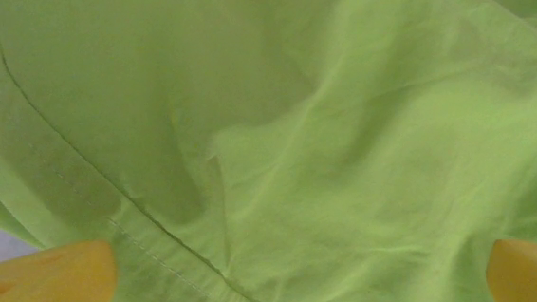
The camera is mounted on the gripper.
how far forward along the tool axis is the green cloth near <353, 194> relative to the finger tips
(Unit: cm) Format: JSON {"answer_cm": 5.9}
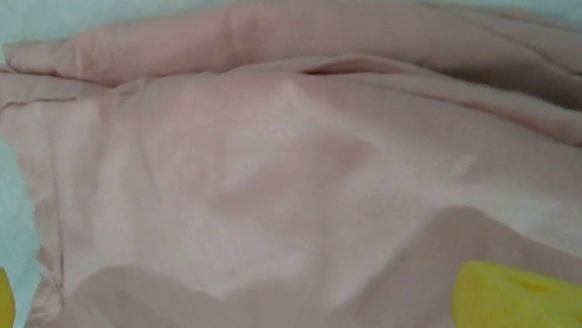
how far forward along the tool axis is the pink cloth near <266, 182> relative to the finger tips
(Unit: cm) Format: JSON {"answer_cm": 10.2}
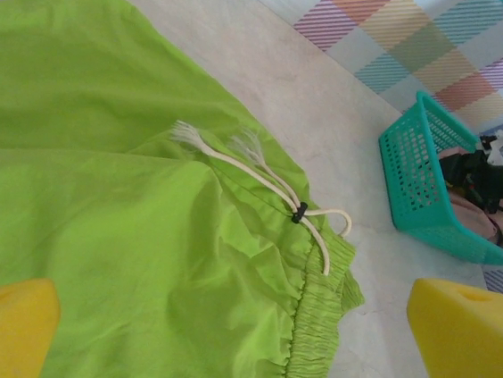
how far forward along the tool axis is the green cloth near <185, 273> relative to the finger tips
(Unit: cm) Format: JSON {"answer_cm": 14.1}
